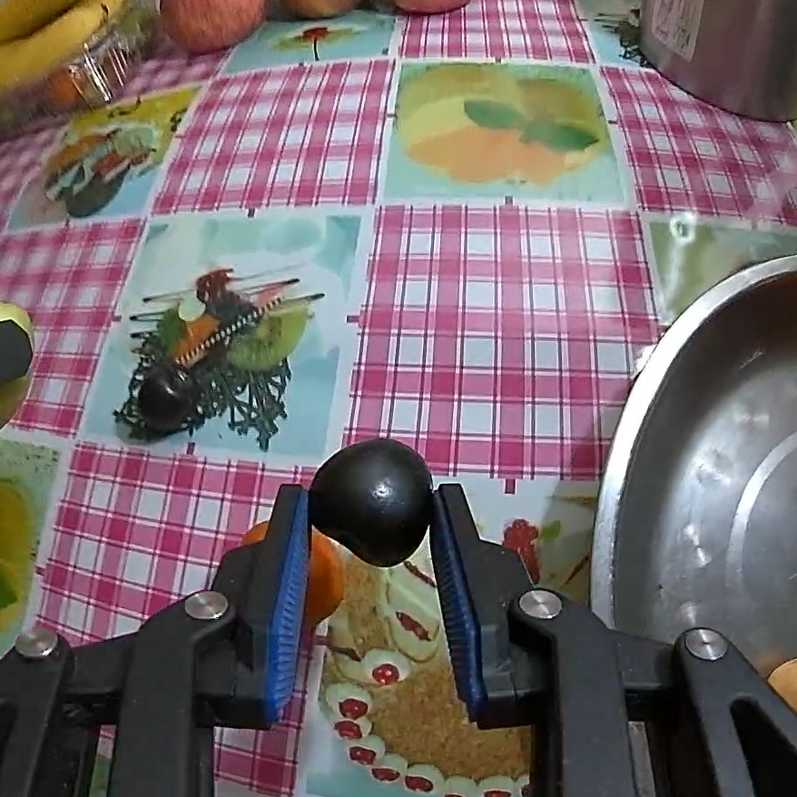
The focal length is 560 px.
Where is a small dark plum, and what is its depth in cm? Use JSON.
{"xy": [374, 502], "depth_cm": 11.5}
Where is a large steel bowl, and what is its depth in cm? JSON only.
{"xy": [713, 461], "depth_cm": 17.4}
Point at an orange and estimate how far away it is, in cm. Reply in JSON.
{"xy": [322, 579], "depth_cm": 16.5}
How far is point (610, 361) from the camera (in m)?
0.20
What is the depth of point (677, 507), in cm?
16.9
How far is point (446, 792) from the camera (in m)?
0.14
